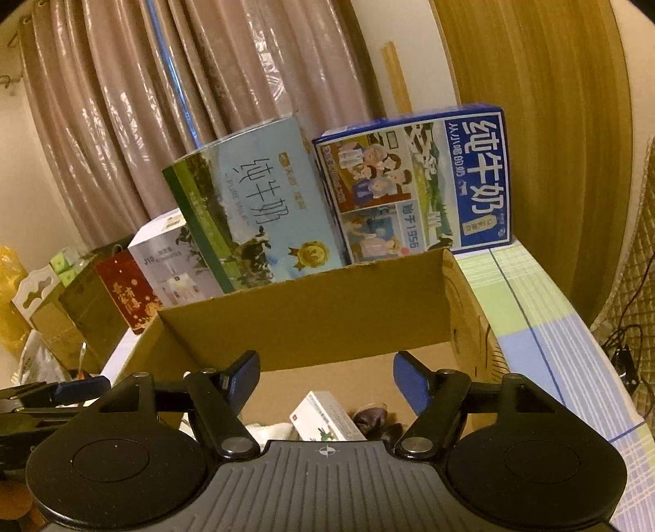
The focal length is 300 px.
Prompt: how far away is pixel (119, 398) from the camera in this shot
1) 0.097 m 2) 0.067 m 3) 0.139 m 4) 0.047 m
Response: 2) 0.067 m

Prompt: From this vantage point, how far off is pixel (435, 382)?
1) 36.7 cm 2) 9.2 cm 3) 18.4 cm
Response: 2) 9.2 cm

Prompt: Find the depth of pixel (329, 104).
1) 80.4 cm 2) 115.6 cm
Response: 2) 115.6 cm

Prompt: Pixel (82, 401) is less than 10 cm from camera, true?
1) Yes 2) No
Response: 2) No

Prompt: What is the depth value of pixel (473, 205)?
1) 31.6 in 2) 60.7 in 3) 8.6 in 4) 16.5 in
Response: 4) 16.5 in

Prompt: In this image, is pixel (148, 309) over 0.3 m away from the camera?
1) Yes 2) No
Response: 1) Yes

